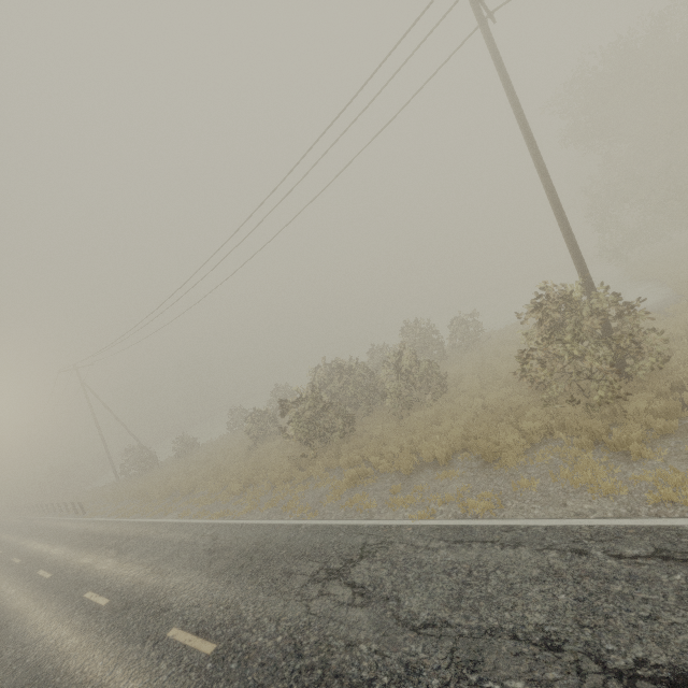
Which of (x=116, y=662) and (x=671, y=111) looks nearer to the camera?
(x=116, y=662)

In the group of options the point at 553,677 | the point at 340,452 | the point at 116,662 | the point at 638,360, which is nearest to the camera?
the point at 553,677

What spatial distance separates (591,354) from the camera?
8.74 metres

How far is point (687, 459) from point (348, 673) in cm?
687

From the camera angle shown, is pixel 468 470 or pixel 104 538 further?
pixel 104 538

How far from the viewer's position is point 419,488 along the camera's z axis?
9086 mm

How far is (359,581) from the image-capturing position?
6441mm

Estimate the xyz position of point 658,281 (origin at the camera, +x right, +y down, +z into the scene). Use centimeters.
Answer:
(1982, -396, 2169)

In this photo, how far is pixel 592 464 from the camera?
714cm

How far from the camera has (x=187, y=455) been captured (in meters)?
29.7

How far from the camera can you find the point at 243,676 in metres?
5.42

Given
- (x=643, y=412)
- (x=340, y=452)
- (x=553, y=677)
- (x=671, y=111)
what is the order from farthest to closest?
(x=671, y=111), (x=340, y=452), (x=643, y=412), (x=553, y=677)

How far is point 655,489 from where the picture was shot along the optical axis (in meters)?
5.96

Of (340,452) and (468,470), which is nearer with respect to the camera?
(468,470)

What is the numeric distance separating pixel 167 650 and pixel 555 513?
26.0 feet

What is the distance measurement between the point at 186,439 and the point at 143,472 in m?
4.40

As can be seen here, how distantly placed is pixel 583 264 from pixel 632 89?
81.2 ft

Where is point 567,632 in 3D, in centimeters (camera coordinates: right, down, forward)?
(267, 346, 412)

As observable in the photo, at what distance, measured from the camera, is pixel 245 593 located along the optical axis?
7480 millimetres

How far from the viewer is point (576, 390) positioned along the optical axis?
10.8m

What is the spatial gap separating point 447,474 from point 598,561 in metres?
4.39

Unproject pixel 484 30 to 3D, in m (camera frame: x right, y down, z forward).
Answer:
(4.02, -8.97, 9.85)
